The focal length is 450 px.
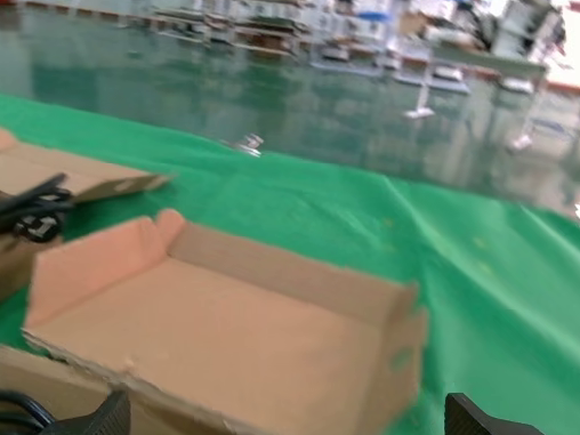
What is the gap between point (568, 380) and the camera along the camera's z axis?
14.46 inches

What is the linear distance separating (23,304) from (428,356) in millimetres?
342

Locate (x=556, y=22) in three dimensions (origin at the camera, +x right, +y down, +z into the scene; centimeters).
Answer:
(164.3, -120.6, 280.0)

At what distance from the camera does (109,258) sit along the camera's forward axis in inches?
14.24

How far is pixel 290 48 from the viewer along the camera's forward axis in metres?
4.781

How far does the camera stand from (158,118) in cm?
294.5

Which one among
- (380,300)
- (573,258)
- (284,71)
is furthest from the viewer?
(284,71)

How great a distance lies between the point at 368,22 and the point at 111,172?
4580 millimetres

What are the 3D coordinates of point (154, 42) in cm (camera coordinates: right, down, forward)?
(-147.7, -190.4, 481.3)

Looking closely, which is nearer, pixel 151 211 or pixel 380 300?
pixel 380 300

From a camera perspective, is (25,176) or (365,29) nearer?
(25,176)

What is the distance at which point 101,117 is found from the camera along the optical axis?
79.9 cm

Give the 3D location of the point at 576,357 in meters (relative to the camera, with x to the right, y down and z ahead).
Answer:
(0.248, 0.122, 0.393)

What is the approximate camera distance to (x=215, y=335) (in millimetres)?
335

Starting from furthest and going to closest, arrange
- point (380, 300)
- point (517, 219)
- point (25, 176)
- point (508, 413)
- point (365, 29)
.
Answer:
point (365, 29) → point (517, 219) → point (25, 176) → point (380, 300) → point (508, 413)

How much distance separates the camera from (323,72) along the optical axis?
4416 mm

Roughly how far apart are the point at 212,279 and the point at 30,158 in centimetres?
37.7

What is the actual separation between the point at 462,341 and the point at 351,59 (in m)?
4.732

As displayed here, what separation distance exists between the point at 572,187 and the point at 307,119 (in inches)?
66.21

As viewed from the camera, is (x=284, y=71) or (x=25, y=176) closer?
(x=25, y=176)

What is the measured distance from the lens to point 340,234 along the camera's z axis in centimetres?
53.1

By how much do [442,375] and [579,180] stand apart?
281.3cm

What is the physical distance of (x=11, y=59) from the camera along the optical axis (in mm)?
3818
